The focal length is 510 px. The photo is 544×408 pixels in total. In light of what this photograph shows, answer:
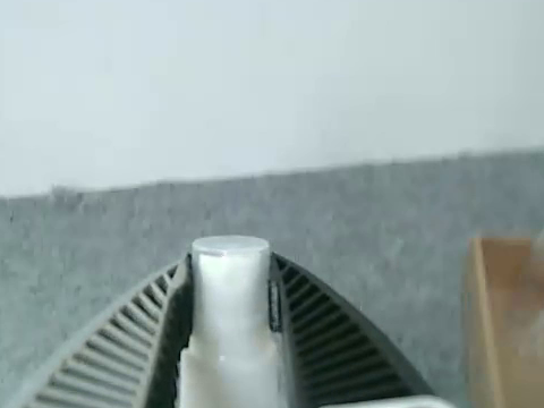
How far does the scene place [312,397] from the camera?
0.278 feet

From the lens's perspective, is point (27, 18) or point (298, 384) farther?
point (27, 18)

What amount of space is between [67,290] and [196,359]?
1.013 feet

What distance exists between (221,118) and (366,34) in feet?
0.467

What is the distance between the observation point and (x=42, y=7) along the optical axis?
39.1 centimetres

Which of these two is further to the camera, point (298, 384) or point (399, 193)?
point (399, 193)

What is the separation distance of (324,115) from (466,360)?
0.749ft

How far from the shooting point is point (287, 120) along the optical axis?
458 millimetres

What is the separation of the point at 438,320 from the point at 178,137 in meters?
0.267

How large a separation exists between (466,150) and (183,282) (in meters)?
0.435

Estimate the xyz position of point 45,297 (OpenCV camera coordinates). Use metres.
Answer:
(-0.177, 0.073, 0.399)

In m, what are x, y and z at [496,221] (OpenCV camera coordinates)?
(0.187, 0.014, 0.432)

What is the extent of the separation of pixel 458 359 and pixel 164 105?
12.00 inches

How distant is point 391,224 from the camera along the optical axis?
0.432 metres

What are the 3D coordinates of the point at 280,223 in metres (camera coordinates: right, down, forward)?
(0.007, 0.017, 0.440)

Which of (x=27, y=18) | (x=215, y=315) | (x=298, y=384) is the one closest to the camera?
(x=298, y=384)

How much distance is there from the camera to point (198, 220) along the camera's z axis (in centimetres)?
45.0

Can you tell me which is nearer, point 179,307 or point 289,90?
point 179,307

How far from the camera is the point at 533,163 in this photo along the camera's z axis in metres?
0.481

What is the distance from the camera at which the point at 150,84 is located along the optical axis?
1.417ft

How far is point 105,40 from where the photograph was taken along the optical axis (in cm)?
40.7

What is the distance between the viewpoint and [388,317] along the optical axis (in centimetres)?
36.8

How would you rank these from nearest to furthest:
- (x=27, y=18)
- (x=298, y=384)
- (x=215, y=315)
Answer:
1. (x=298, y=384)
2. (x=215, y=315)
3. (x=27, y=18)
